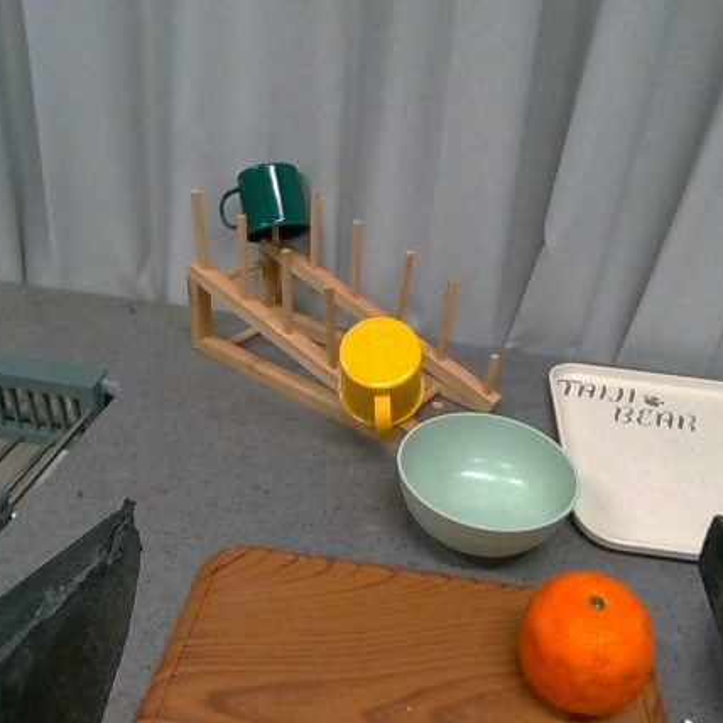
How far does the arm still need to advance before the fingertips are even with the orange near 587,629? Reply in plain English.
Depth-wise, along the approach, the orange near 587,629 lies in front of the fingers by 6.9 inches.
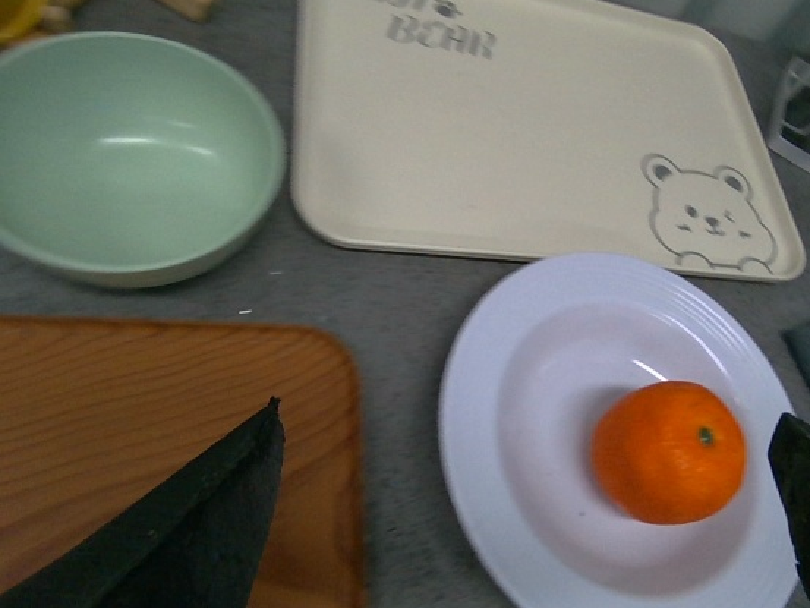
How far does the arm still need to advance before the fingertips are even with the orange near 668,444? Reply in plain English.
Depth-wise, along the approach, the orange near 668,444 lies in front of the fingers by 4.8 inches.
